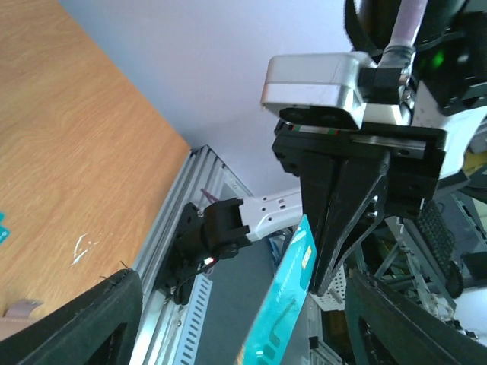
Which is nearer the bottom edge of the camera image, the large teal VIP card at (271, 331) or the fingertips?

The large teal VIP card at (271, 331) is nearer the bottom of the camera image than the fingertips.

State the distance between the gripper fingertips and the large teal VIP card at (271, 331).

The Euclidean distance from the gripper fingertips to the large teal VIP card at (271, 331) is 41 mm.

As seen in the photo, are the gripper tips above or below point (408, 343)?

The gripper tips appear above point (408, 343) in the photo.

